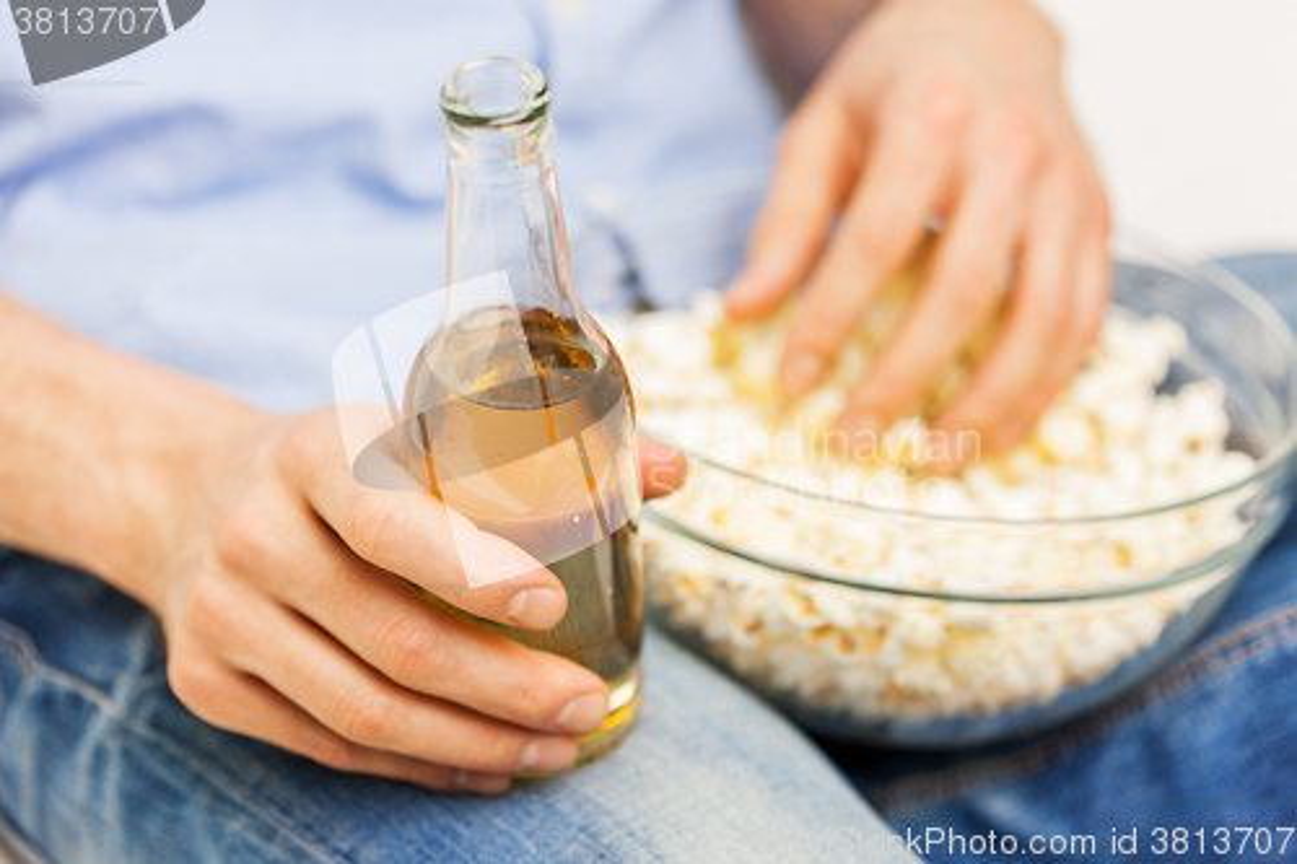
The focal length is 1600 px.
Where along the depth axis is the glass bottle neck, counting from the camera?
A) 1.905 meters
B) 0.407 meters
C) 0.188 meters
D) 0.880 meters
B

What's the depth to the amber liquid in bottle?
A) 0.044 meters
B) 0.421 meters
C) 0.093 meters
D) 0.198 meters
B

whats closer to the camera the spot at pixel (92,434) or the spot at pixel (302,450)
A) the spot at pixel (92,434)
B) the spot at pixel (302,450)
B

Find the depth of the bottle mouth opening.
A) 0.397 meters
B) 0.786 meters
A

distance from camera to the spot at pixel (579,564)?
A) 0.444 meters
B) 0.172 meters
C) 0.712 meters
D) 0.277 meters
A

